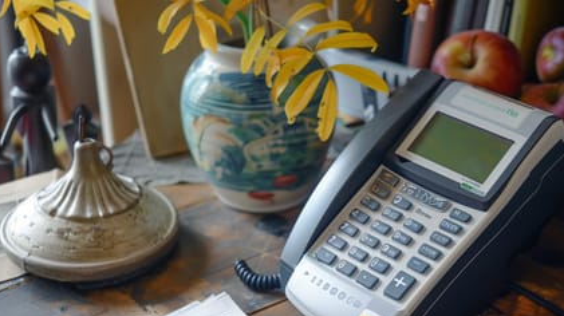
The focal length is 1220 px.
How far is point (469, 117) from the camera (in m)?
0.96
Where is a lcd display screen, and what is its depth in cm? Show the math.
Location: (460, 146)
Edges: (418, 135), (501, 158)
Apparent size = √((501 − 418)² + (158 − 135)²) = 86 px
True size ≈ 6.7 cm
Distance = focal length × true size / apparent size = 1220 × 6.7 / 86 = 95.0 cm
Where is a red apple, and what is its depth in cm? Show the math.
Location: (480, 60)
Edges: (437, 48), (521, 72)
Apparent size = √((521 − 437)² + (72 − 48)²) = 87 px
True size ≈ 7.8 cm
Distance = focal length × true size / apparent size = 1220 × 7.8 / 87 = 109.4 cm
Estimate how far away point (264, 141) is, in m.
1.04
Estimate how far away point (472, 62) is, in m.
1.10
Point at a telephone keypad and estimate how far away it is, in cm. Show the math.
Location: (393, 236)
Edges: (326, 264), (458, 208)
Apparent size = √((458 − 326)² + (264 − 208)²) = 143 px
True size ≈ 11.0 cm
Distance = focal length × true size / apparent size = 1220 × 11.0 / 143 = 93.8 cm
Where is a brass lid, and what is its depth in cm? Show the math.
Location: (90, 224)
Edges: (0, 234), (177, 214)
Apparent size = √((177 − 0)² + (234 − 214)²) = 178 px
True size ≈ 14.5 cm
Distance = focal length × true size / apparent size = 1220 × 14.5 / 178 = 99.4 cm
